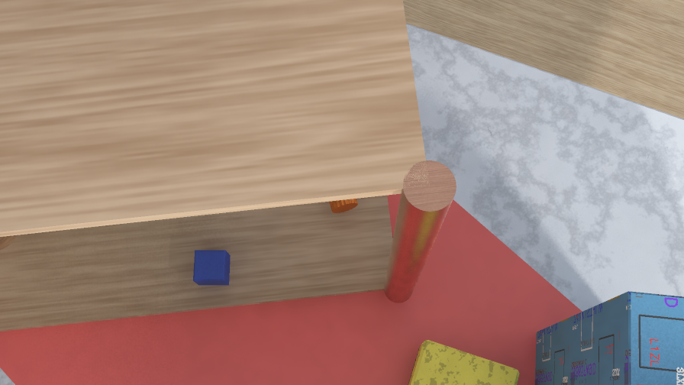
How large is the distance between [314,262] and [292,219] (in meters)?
0.035

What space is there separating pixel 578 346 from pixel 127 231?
31.8cm

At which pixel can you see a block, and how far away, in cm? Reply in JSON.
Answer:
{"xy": [211, 267], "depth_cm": 50.5}

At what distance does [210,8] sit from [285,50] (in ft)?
0.122

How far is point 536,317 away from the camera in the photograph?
51.8 centimetres

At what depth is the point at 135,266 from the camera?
52.8 centimetres

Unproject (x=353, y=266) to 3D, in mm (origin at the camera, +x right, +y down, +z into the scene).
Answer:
(8, 53, 524)

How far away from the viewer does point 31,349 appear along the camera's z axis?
52.0cm

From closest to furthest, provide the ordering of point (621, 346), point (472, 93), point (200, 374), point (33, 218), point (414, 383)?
point (33, 218)
point (621, 346)
point (414, 383)
point (200, 374)
point (472, 93)

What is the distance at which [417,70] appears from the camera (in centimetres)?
57.3

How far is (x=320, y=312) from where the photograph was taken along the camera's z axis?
522 millimetres

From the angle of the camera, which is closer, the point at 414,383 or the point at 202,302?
the point at 414,383

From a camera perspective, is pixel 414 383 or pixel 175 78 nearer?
pixel 175 78

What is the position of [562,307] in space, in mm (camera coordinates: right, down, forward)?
(154, 81, 519)

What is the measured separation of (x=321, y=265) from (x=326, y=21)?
9.91 inches

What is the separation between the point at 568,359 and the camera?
1.399 feet

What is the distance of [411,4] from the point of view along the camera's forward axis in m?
1.590

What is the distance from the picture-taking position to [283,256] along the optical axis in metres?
0.528
